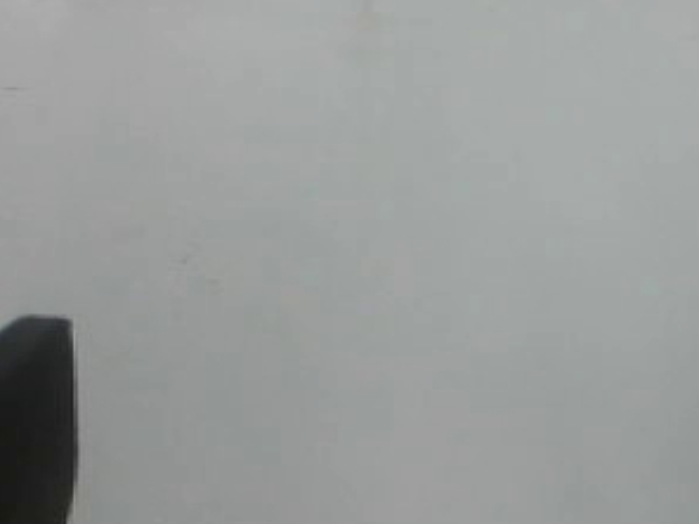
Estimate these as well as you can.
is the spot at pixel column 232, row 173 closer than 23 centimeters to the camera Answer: No.
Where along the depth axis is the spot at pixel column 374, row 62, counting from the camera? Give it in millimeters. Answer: 492 millimeters.
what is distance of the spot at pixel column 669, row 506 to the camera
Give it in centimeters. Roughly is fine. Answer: 37 centimeters.
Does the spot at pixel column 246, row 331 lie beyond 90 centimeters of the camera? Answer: No.
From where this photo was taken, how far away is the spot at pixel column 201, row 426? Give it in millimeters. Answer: 397 millimeters.
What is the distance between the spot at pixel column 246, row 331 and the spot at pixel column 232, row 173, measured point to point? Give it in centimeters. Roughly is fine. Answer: 7 centimeters.
